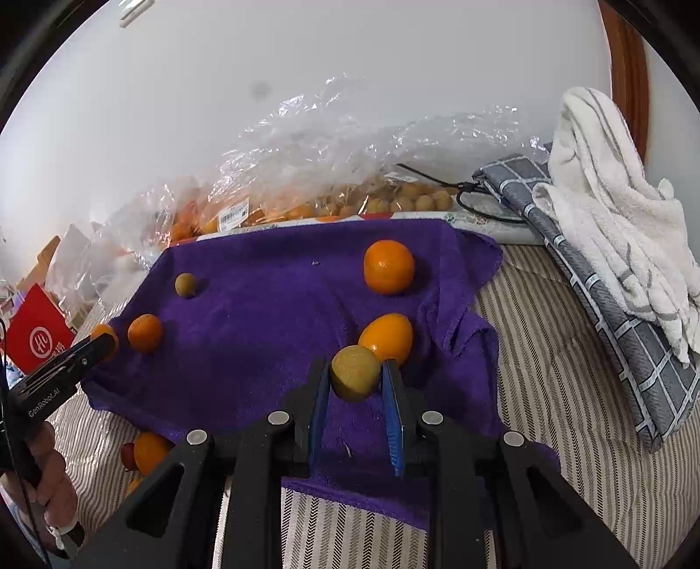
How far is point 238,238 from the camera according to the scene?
10.46 inches

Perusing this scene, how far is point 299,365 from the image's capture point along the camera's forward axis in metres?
0.180

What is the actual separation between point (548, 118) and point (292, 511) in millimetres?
455

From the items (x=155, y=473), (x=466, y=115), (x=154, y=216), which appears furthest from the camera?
(x=154, y=216)

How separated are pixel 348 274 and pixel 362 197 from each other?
11.0 centimetres

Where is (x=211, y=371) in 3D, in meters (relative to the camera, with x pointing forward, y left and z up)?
(0.186, 0.113, -0.058)

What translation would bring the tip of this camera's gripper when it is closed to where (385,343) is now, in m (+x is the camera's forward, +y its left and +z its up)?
(0.024, -0.017, 0.010)

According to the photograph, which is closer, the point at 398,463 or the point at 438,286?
the point at 398,463

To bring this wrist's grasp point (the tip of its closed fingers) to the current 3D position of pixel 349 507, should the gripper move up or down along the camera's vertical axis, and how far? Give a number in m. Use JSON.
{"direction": "down", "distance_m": 0.077}

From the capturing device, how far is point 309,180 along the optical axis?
298 mm

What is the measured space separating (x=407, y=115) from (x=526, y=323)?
0.256 metres

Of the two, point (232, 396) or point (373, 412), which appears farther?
point (232, 396)

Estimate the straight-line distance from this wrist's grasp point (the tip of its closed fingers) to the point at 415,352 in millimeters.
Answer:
53

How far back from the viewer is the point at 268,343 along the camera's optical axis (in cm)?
19.9

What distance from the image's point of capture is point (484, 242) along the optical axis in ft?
0.682

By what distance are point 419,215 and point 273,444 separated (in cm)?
23.2

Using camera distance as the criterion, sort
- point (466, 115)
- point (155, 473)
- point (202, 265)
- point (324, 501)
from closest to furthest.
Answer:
point (155, 473)
point (324, 501)
point (466, 115)
point (202, 265)

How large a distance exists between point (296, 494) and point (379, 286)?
152 millimetres

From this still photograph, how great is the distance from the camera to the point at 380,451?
0.130m

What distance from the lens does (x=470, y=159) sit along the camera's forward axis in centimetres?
25.4

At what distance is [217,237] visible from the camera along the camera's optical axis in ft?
0.894

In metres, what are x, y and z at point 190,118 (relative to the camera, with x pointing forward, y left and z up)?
(0.302, 0.265, 0.288)

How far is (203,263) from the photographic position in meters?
0.276

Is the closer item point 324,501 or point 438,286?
point 324,501

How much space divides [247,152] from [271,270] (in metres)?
0.196

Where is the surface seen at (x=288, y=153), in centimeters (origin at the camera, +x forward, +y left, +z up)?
(30.6, 8.6, 18.6)

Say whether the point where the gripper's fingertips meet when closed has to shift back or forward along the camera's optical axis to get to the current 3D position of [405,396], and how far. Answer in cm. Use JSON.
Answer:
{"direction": "back", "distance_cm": 4.0}
